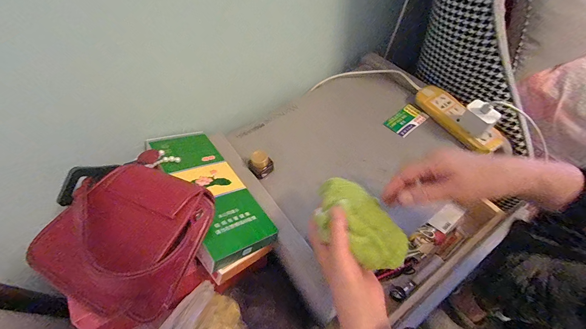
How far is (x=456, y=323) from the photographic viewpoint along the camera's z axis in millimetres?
744

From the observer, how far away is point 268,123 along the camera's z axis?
1.931 ft

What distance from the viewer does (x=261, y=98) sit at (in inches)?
25.90

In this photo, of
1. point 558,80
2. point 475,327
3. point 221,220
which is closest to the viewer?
point 221,220

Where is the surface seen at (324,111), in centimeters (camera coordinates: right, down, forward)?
(7.1, -12.1, 61.2)

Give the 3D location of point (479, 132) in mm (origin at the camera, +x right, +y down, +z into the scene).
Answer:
(350, -60, 501)

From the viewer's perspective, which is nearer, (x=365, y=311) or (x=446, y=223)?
(x=365, y=311)

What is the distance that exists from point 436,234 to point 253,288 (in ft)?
1.361

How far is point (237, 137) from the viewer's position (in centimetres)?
56.5

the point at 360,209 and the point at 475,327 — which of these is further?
the point at 475,327

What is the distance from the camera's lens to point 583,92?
524 mm

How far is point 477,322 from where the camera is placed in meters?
0.710

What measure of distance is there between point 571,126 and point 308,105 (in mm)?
534

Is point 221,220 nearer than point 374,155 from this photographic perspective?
Yes

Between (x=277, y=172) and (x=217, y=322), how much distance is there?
27.3 centimetres

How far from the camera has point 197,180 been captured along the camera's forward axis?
17.91 inches

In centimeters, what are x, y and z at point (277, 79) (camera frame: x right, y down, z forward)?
(-4.0, -21.8, 68.2)

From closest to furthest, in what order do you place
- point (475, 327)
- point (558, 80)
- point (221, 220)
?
point (221, 220)
point (558, 80)
point (475, 327)

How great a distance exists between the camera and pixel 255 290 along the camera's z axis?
1.785 ft

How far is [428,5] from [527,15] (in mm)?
167

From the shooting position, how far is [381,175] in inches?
19.47

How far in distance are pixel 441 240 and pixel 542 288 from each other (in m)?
0.172

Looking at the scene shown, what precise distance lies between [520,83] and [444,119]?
0.648 feet
